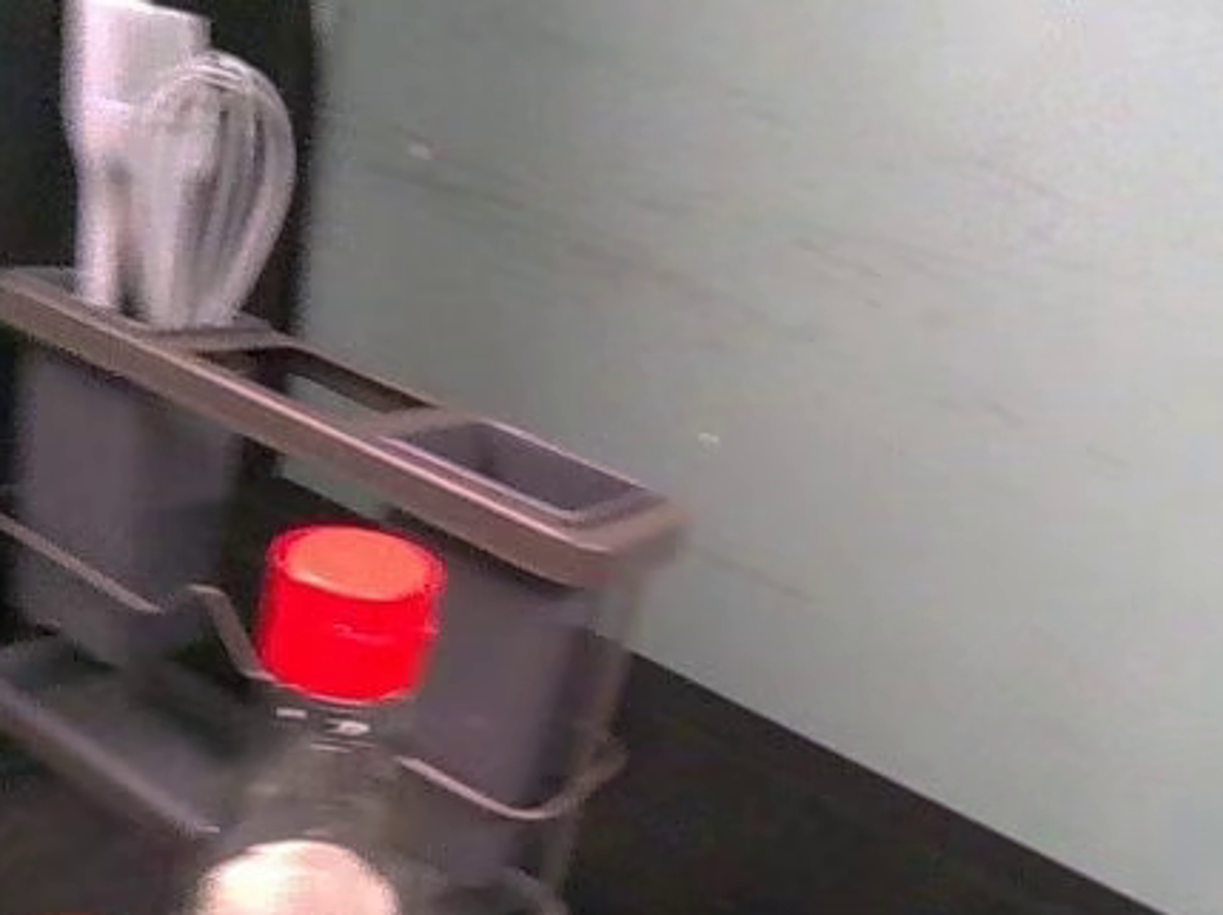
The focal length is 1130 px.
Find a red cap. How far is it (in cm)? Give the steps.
Position in the image: (346, 619)
Edge pixels: (263, 599), (435, 628)
Size in the image = √((435 - 263)² + (628 - 599)²) = 174 px
Real size ≈ 3.1 cm
Depth = focal length · real size / size in the image = 1130 · 3.1 / 174 = 20.1 cm
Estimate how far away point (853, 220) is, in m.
0.765
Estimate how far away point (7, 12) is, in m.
0.808
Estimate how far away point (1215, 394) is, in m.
0.680
